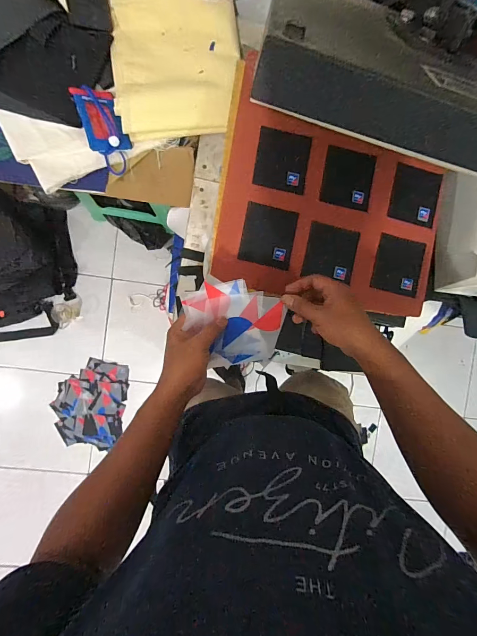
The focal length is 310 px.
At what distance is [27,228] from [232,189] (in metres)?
0.974

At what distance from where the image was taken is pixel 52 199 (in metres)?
1.114

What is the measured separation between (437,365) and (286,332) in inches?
43.49

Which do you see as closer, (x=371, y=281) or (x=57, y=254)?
(x=371, y=281)

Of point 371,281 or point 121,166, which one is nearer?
point 371,281

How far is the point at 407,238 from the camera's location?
0.543 meters

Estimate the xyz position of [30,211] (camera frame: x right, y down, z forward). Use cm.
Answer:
(-75.2, -38.7, 112.6)

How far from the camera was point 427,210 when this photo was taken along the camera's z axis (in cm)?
55.0

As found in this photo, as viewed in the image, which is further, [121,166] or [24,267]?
[24,267]

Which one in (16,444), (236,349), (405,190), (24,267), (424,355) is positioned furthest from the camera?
(424,355)

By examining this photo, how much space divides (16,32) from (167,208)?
20.64 inches

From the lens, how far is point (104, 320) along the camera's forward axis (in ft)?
4.016

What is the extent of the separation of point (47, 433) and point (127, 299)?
0.694m

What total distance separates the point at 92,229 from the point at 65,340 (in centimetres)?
44.2

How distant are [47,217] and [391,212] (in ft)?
3.836

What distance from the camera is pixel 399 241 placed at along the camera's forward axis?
546 millimetres

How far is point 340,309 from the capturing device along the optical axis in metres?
0.397

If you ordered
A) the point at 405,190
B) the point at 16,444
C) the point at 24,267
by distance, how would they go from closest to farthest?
the point at 405,190 < the point at 24,267 < the point at 16,444

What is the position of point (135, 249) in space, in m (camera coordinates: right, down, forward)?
(-0.398, -0.263, 1.199)

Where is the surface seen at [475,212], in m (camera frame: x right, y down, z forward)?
(0.426, -0.189, 0.559)

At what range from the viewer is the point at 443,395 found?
1450mm

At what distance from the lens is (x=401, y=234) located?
0.544 meters

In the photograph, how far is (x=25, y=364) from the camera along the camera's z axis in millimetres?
1221
